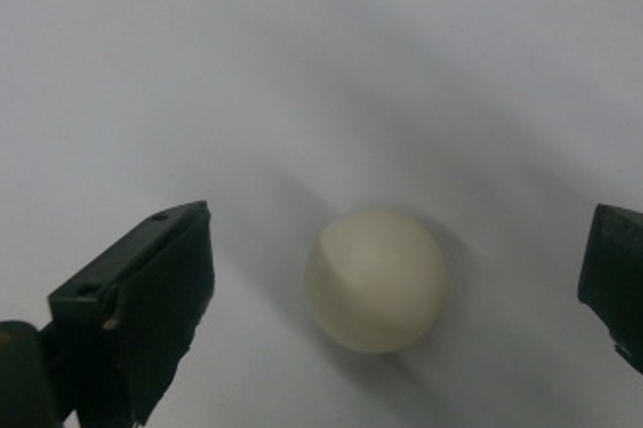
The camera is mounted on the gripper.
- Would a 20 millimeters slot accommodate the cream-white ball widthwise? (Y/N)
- N
